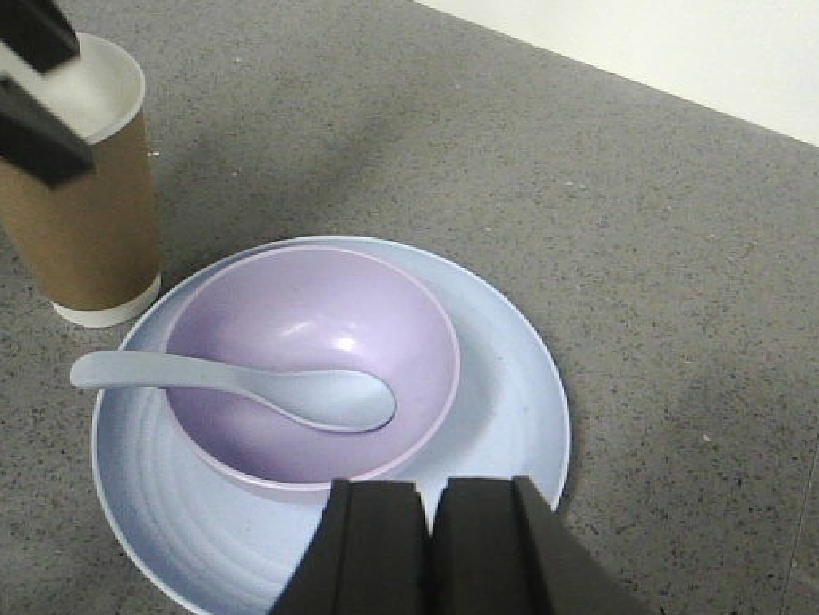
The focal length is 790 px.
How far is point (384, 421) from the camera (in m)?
0.40
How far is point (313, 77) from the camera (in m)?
0.59
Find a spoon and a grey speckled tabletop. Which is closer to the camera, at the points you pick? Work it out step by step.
Spoon: pixel (241, 387), depth: about 35.5 cm
Grey speckled tabletop: pixel (685, 289), depth: about 49.1 cm
Comparison: 35.5 < 49.1
Closer: spoon
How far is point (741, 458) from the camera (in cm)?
41.8
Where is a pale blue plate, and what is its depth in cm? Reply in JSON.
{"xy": [510, 402], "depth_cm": 40.9}
